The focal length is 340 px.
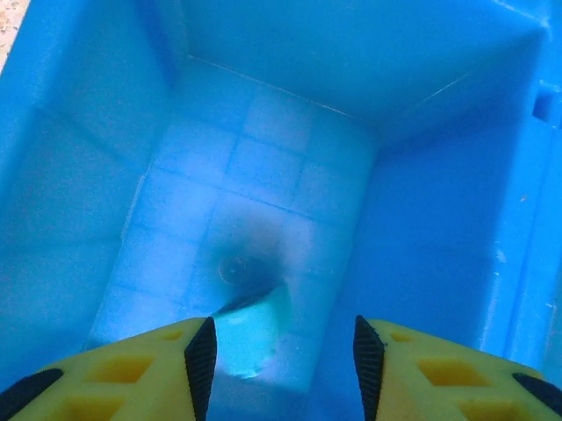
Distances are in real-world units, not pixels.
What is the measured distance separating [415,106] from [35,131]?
160 millimetres

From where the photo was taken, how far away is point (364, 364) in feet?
0.272

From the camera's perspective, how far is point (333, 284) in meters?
0.202

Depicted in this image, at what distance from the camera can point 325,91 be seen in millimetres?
187

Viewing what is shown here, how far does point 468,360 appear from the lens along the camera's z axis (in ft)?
0.217

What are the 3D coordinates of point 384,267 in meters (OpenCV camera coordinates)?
(0.049, 0.027, 0.162)

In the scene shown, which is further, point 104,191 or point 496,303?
point 104,191

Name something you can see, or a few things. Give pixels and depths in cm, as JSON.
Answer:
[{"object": "light blue brick", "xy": [250, 338], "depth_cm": 16.5}]

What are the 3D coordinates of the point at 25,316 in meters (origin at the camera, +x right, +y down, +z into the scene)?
(-0.080, 0.033, 0.105)

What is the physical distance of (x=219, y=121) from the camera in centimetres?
19.5

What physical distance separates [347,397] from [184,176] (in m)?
0.140

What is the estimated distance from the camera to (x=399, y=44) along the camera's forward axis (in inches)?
5.24

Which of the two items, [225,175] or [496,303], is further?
[225,175]

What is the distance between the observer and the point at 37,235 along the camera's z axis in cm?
10.0

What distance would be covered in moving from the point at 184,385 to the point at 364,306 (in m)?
0.118

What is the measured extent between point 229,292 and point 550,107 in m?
0.163

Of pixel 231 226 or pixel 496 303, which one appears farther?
pixel 231 226

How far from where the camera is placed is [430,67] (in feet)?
0.462
